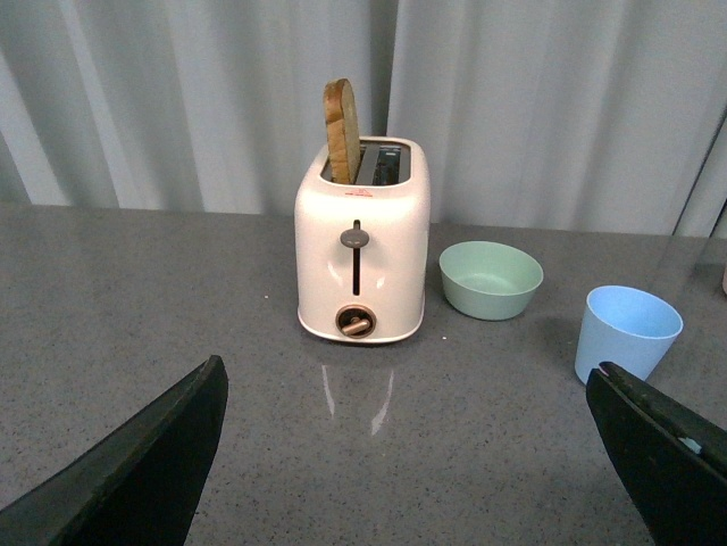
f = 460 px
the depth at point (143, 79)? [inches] 25.4
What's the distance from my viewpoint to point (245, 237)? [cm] 68.4
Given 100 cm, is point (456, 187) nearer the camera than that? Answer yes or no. Yes.
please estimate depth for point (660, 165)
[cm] 65.1
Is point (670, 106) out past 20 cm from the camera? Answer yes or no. Yes.
